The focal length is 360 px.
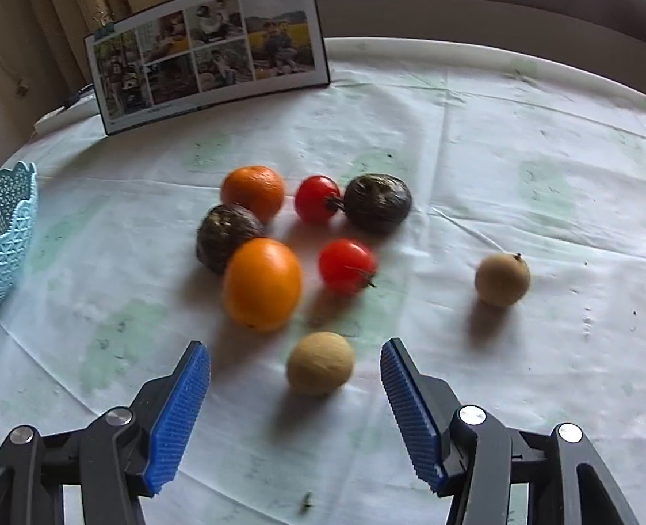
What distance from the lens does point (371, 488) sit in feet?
0.375

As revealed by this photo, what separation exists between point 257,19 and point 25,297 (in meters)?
0.353

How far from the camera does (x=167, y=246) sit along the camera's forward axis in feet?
0.707

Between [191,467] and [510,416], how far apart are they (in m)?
0.135

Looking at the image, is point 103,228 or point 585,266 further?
point 103,228

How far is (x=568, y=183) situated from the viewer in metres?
0.204

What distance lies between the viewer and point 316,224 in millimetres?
210

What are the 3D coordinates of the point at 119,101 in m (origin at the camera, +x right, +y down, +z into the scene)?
(-0.250, -0.201, 0.354)

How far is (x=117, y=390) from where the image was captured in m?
0.150

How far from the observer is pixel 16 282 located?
0.709 feet

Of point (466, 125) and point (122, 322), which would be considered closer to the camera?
point (122, 322)

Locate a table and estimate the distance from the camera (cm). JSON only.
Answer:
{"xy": [529, 118], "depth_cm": 26.5}

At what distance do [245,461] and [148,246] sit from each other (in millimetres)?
157

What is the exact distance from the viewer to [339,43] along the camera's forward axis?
1.274 ft

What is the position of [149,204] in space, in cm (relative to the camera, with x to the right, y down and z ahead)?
(-13.5, -4.5, 25.2)

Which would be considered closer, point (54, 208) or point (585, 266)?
point (585, 266)

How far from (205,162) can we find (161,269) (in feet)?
0.384

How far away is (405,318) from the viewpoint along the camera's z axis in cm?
16.2
